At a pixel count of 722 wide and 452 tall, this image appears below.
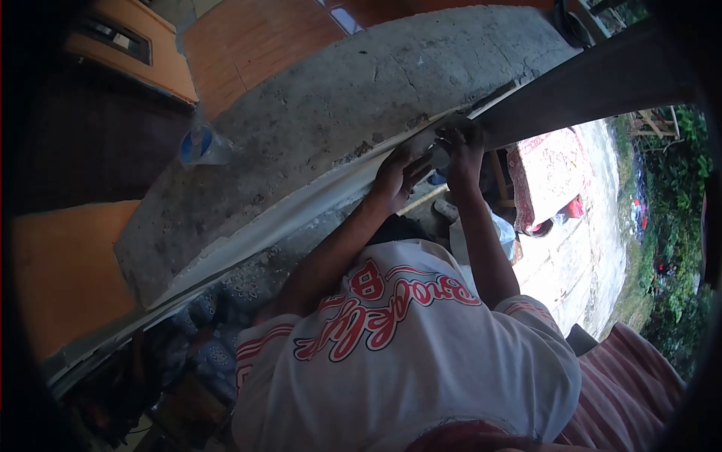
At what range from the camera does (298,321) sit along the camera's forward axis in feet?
1.012

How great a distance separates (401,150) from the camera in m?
0.435

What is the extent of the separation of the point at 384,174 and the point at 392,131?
3.52 inches

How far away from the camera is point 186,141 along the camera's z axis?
26.4 cm

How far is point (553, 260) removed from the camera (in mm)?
1606

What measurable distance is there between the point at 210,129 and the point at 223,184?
0.109 m

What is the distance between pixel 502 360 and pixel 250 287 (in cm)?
171.8

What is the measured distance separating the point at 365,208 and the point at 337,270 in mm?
120

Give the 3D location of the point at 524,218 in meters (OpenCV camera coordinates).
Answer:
(0.881, -0.062, 1.078)

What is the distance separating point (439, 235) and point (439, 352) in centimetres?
134.6

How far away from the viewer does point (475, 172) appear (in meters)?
0.354

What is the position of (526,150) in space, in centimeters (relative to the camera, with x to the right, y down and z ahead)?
(85.4, -42.7, 97.5)

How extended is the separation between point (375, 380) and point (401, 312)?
0.336 feet

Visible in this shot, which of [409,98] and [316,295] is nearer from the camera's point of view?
[409,98]

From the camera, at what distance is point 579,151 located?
1.065 m

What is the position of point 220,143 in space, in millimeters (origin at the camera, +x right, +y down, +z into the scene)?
(-254, -149, 322)

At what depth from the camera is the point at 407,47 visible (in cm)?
32.4

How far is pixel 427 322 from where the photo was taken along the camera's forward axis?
22.8 cm

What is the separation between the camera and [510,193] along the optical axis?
1.236 metres
